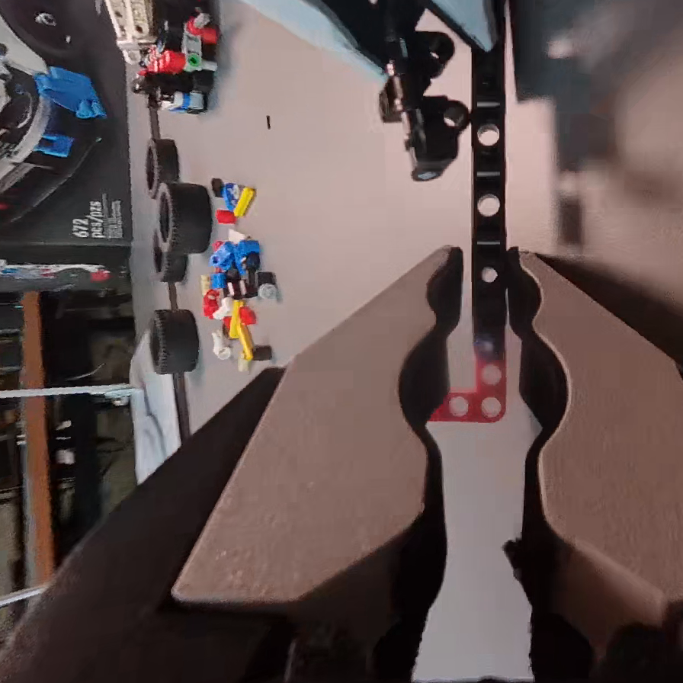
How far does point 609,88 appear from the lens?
11.9 centimetres

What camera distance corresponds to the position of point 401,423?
86mm

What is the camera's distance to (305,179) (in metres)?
0.268

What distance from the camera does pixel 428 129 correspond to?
0.125 meters

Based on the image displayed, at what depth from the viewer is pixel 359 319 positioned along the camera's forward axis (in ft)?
0.359

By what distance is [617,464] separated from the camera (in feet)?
0.243

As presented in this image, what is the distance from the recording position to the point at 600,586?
0.209ft

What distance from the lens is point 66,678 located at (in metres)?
0.067

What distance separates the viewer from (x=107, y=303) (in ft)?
6.733
